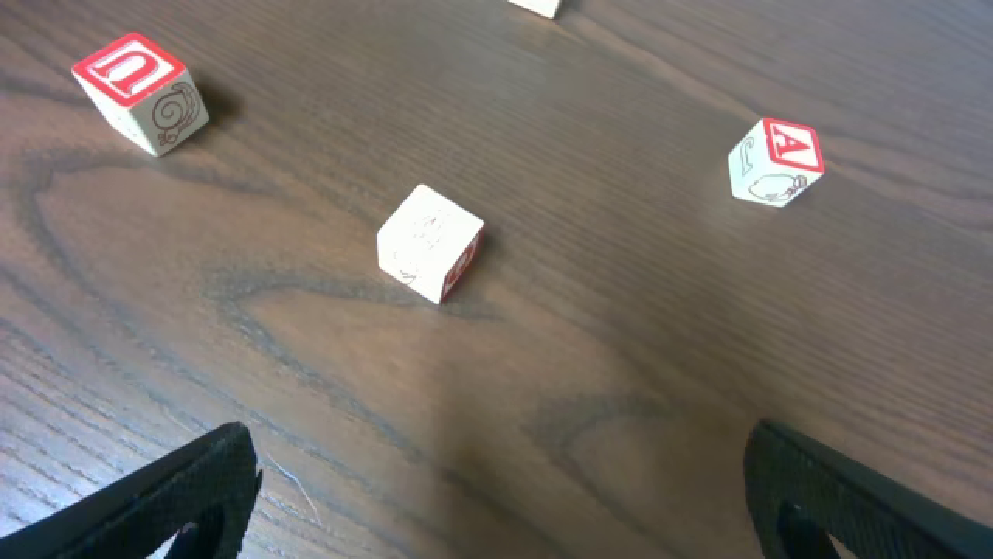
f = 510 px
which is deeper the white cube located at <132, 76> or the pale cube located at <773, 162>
pale cube
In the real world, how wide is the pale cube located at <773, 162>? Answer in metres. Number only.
0.044
